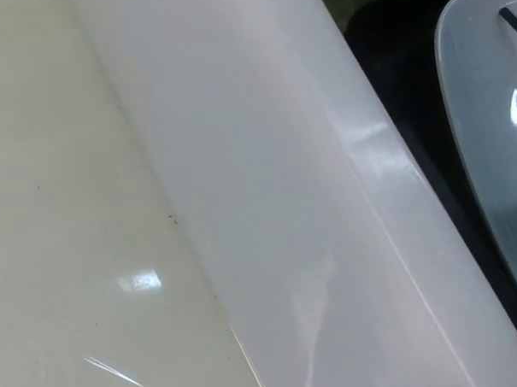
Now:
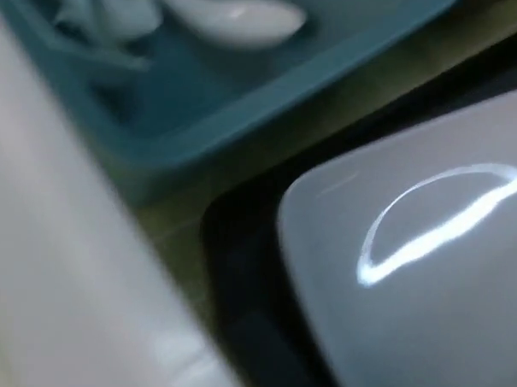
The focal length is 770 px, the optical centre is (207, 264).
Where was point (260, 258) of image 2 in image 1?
[404, 77]
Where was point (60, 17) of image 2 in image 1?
out of view
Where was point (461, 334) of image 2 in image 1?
out of view
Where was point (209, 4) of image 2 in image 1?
out of view
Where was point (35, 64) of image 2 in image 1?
out of view
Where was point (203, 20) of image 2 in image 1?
out of view
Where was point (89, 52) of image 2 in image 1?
out of view
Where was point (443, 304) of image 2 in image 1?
out of view
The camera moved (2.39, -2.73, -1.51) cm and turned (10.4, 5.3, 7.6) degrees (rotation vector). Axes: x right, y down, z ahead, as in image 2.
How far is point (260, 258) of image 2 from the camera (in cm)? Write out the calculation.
Match in image 1: (404, 77)
Lens distortion: small
Corrected for the turn = (404, 77) rotated by (-10.4, -5.3, -7.6) degrees = (309, 203)
Disparity in y = 203 - 258 = -55 px
Pixels from centre = 203 - 264 = -61 px
Depth = (focal length * move down - pixels from centre * move ahead) / disparity = (770 * (-2.73) - (-61) * (-1.51)) / (-55) = (-2102.1 - 92.11) / (-55) = -2194.21 / (-55) = 39.9 cm
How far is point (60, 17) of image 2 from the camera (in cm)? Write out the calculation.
Match in image 1: out of view, so can't triangulate
Estimated depth ~ 45.4 cm
